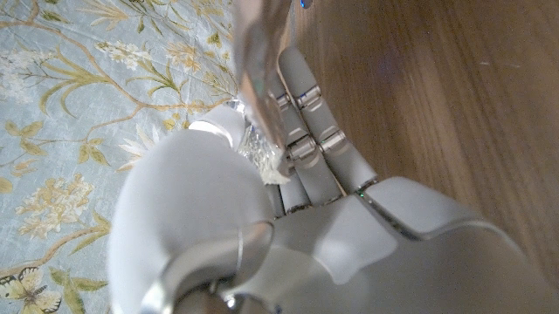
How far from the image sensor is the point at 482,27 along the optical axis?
16.0 cm

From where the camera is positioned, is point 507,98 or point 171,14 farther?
point 171,14

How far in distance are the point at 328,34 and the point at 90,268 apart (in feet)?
1.746

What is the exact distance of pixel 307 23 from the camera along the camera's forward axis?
0.391 m

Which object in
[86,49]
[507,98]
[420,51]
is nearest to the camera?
[507,98]

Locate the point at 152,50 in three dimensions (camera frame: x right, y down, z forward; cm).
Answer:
(-32.7, -27.4, 51.7)

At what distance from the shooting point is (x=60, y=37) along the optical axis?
40.7cm

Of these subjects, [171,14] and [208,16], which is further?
[208,16]

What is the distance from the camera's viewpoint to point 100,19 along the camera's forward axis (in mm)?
470

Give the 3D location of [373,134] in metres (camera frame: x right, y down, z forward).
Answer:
(0.115, -0.030, 0.229)

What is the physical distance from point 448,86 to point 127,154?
513mm

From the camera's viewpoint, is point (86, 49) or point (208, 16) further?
point (208, 16)

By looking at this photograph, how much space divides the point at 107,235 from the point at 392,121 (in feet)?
1.544

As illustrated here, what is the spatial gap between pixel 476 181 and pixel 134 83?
606mm

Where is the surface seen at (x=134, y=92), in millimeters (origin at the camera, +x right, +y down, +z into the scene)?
(-326, -148, 452)

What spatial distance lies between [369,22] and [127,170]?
48.1 cm

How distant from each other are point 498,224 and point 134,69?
0.650 meters

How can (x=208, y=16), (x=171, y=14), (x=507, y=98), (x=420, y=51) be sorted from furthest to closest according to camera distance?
(x=208, y=16)
(x=171, y=14)
(x=420, y=51)
(x=507, y=98)

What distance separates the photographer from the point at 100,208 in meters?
0.348

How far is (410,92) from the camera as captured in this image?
7.84 inches

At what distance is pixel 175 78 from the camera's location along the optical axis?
0.524 meters

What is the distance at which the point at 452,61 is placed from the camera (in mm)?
173

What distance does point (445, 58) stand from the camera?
17.9 centimetres
